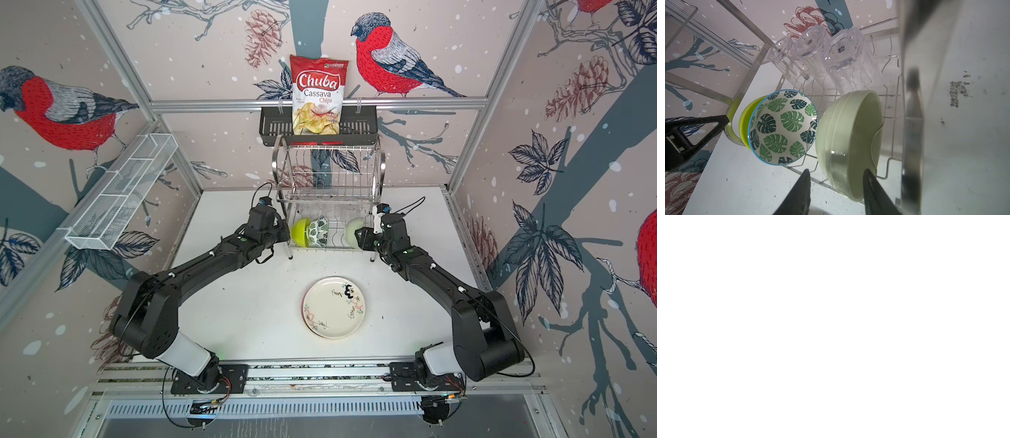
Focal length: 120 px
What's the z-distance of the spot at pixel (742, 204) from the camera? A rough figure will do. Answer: 33 centimetres
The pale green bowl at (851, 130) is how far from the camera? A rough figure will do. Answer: 10 centimetres
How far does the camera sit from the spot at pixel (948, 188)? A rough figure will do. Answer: 17 centimetres
